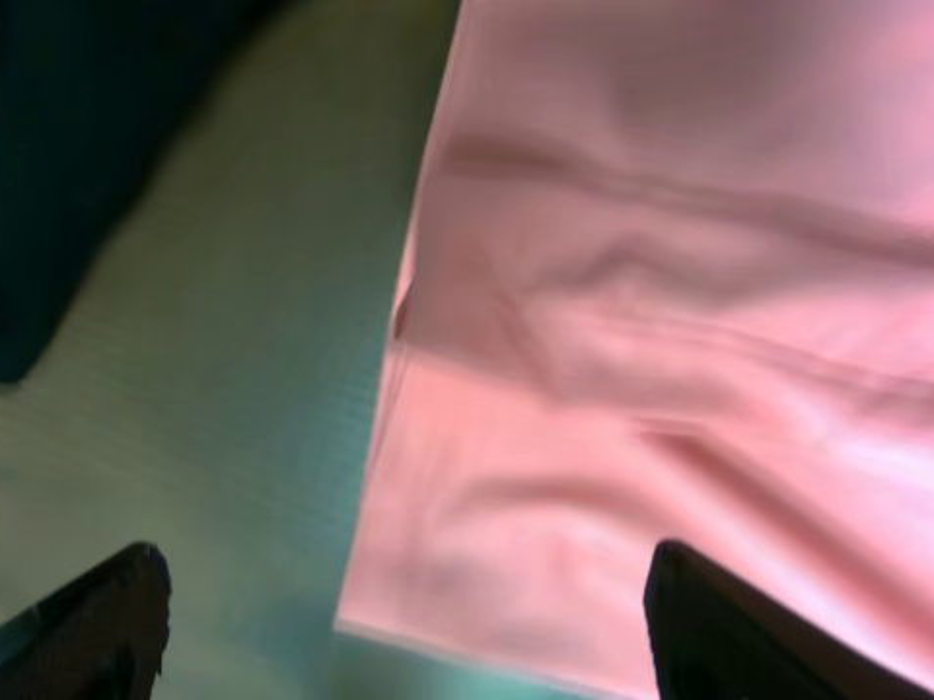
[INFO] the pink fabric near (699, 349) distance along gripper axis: 3 in
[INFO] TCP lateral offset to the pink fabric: 3 in right
